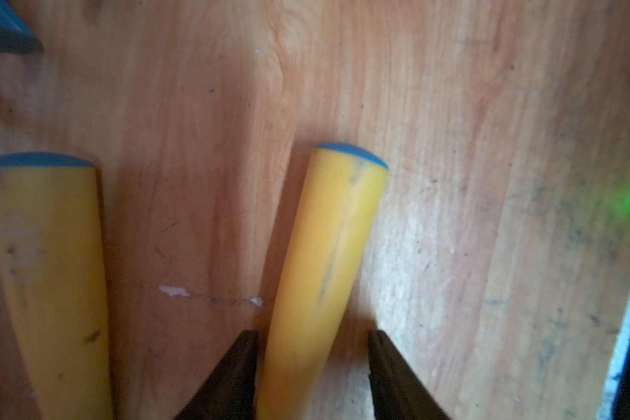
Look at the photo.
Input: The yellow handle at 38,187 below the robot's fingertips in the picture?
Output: No.
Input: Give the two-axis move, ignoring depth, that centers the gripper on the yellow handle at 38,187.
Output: Left by 78 mm, up by 61 mm.
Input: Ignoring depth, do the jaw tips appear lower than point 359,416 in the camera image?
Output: No.
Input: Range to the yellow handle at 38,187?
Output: 69 mm.
